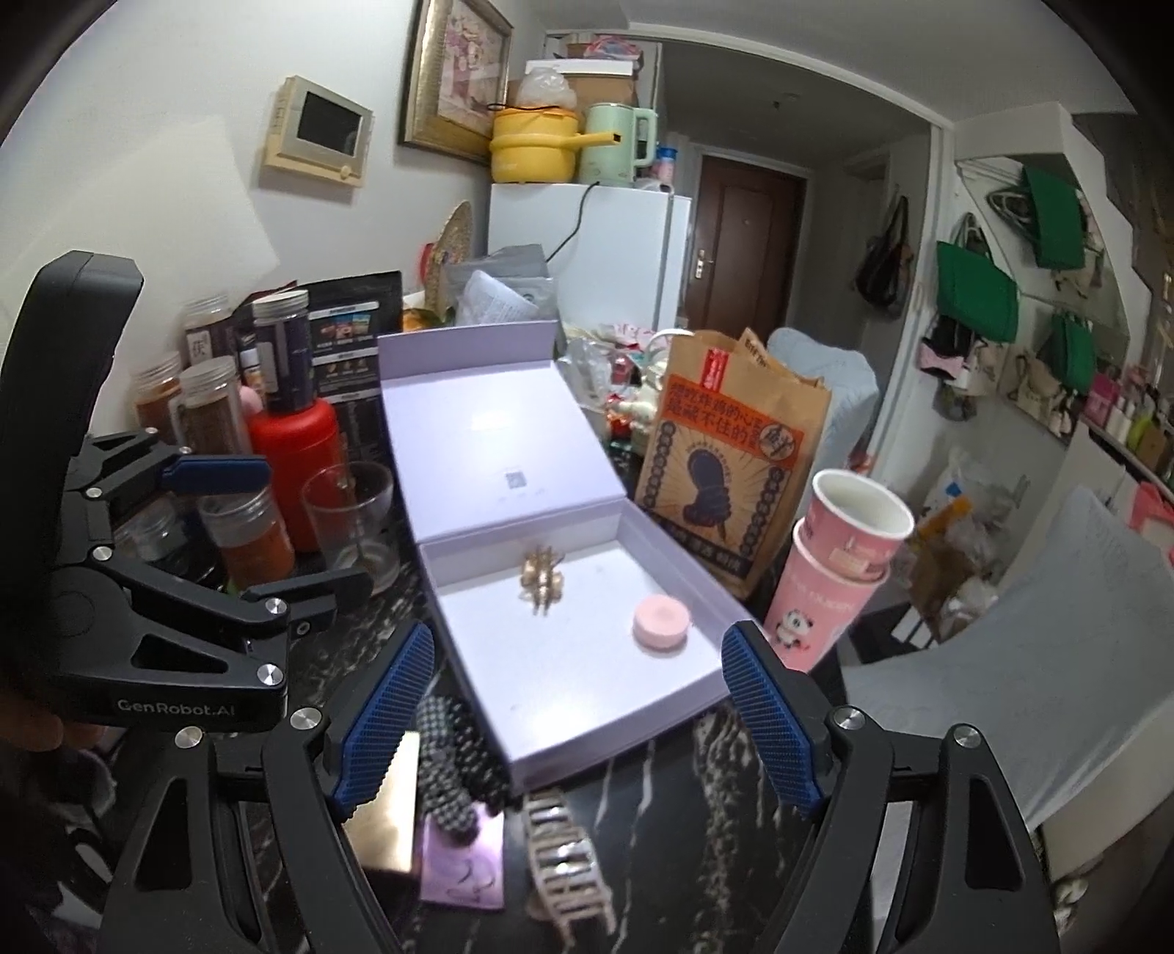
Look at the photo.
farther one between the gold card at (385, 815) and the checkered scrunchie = The checkered scrunchie.
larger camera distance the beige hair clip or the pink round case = The pink round case.
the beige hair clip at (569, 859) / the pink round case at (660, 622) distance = 22.6 centimeters.
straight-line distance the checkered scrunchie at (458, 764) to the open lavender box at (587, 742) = 8.5 centimeters.
